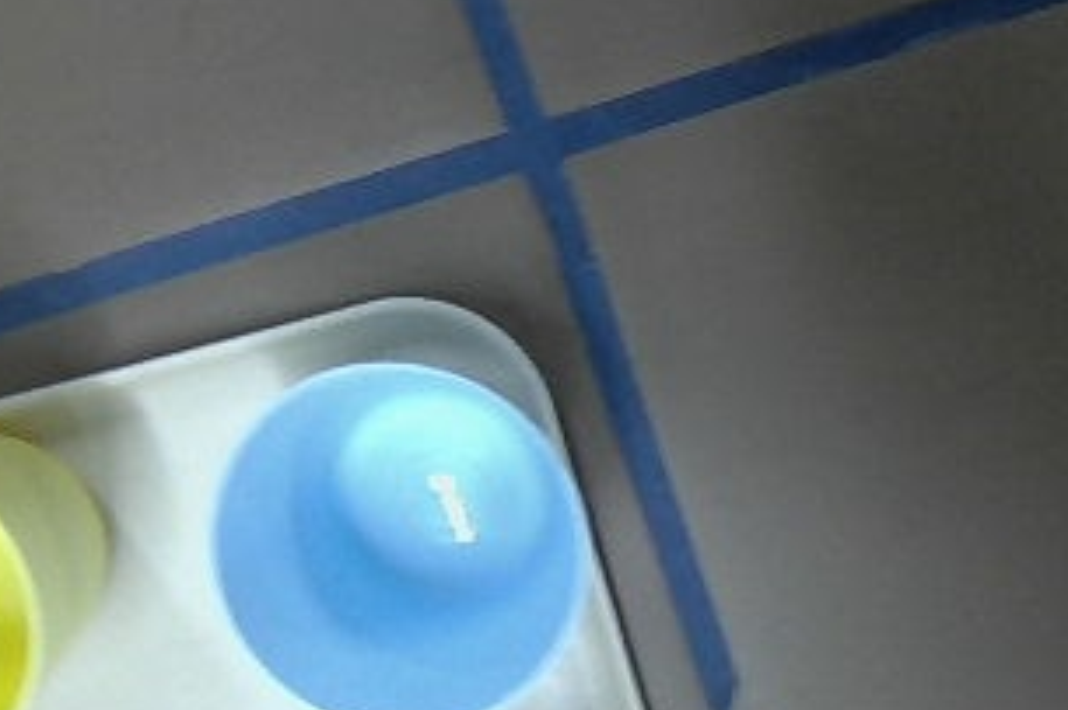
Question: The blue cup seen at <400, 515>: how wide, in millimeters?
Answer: 81

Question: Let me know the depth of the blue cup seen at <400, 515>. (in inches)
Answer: 15.1

